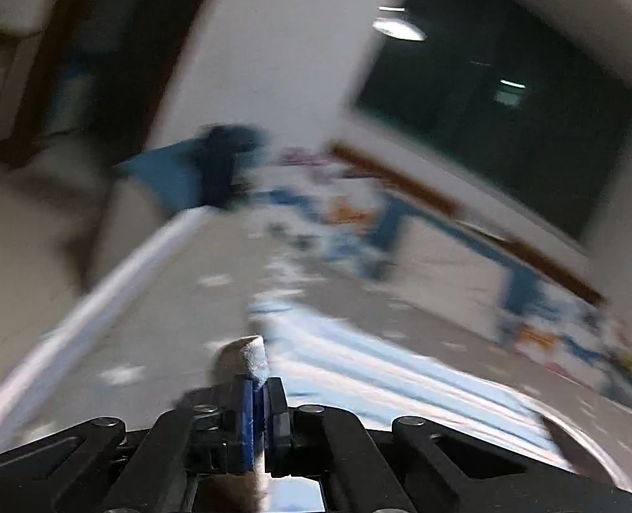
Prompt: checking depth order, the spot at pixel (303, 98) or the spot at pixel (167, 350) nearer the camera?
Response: the spot at pixel (167, 350)

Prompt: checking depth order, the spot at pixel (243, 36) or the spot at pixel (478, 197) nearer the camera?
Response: the spot at pixel (243, 36)

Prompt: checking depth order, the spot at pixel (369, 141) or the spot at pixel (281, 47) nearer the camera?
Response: the spot at pixel (281, 47)

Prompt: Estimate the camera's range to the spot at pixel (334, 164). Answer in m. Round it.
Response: 2.0 m

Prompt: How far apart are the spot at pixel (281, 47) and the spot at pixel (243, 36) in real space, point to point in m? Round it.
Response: 0.2 m

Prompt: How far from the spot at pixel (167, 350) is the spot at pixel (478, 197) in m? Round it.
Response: 2.8 m

